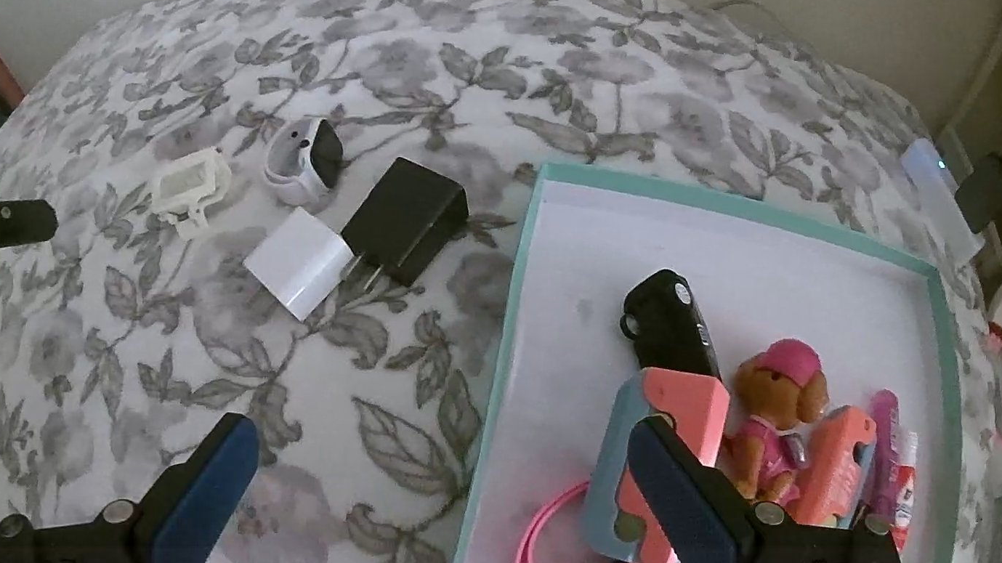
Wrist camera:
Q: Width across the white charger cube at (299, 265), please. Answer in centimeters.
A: 4.1 cm.
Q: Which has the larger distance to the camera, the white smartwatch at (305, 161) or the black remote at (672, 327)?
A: The white smartwatch.
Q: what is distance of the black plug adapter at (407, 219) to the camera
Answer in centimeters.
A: 20.8 cm.
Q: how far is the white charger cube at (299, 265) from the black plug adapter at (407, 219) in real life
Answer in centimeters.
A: 5.5 cm.
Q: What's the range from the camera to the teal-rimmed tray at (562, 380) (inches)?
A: 7.4 in.
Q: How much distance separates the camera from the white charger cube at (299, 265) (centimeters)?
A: 20.3 cm.
